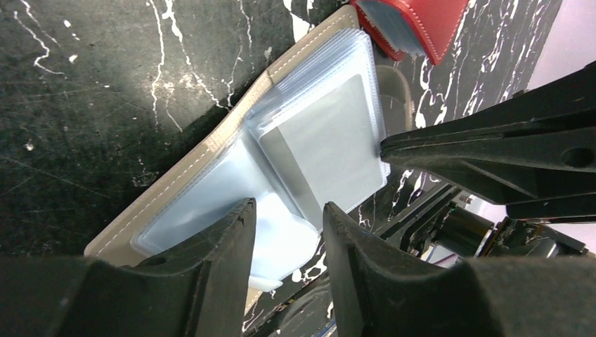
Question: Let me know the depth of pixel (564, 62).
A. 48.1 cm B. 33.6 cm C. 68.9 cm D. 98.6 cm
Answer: A.

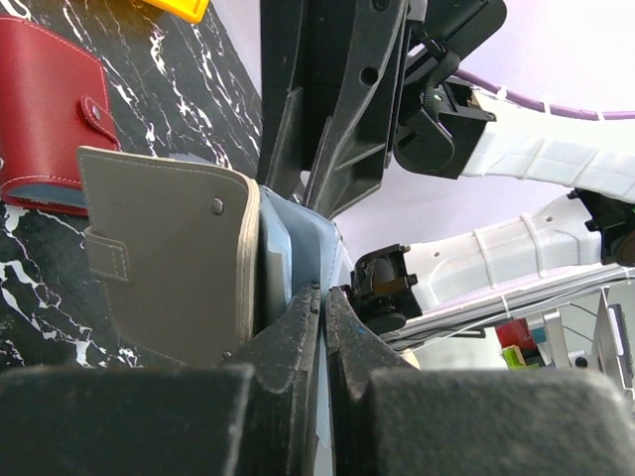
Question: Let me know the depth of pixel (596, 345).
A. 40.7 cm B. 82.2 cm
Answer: B.

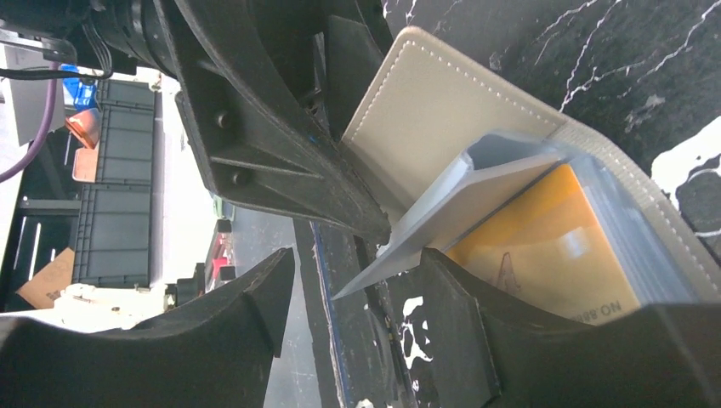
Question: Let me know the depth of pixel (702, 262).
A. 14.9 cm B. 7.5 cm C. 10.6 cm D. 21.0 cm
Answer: C.

